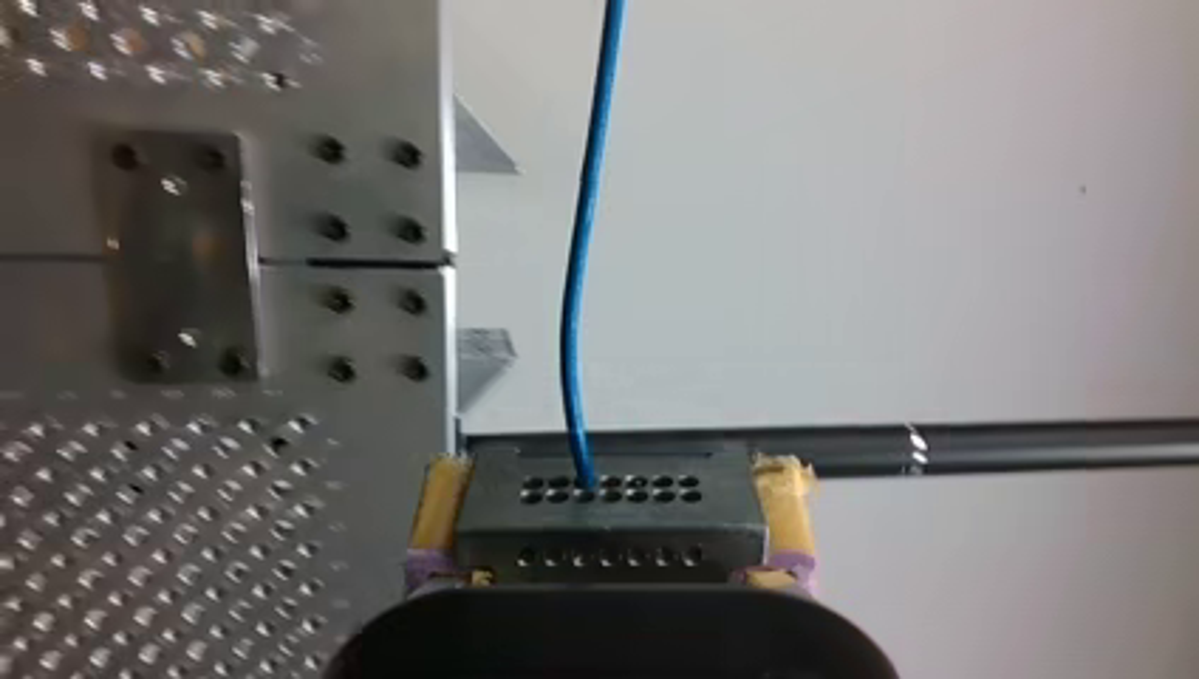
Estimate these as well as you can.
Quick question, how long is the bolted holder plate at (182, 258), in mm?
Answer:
97
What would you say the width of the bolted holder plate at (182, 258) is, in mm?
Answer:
54
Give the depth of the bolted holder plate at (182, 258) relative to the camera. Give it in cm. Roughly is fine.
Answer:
33
